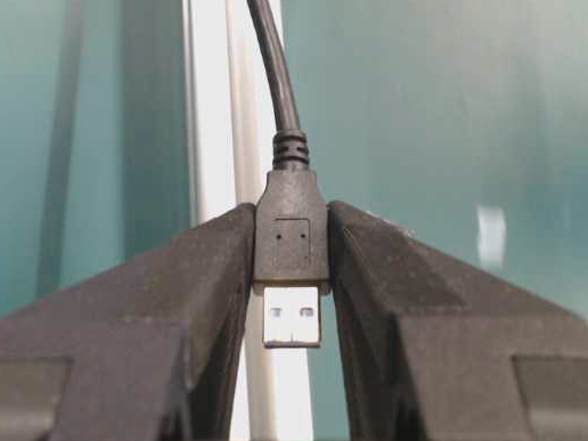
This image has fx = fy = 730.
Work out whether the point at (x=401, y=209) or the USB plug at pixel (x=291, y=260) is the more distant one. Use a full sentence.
Between the point at (x=401, y=209) and the USB plug at pixel (x=291, y=260), the greater distance from the camera belongs to the point at (x=401, y=209).
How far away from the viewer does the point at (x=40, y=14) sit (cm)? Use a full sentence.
The camera is separated from the point at (x=40, y=14) by 24.5 centimeters.
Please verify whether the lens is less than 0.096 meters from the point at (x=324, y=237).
No
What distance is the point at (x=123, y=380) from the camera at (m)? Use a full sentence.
The point at (x=123, y=380) lies at roughly 0.070 meters from the camera.
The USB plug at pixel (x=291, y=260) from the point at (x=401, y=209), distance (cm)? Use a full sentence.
The USB plug at pixel (x=291, y=260) and the point at (x=401, y=209) sit about 13.8 centimeters from each other.
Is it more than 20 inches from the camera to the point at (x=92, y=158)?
No
